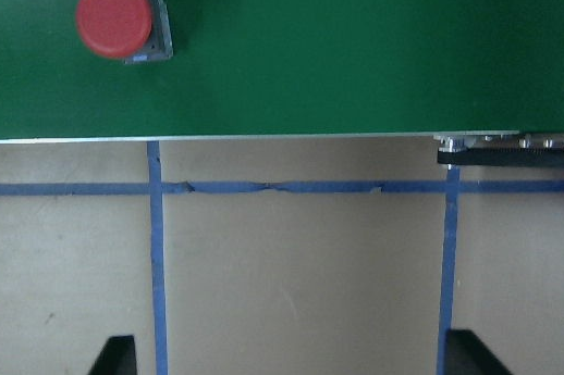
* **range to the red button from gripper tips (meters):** 0.186
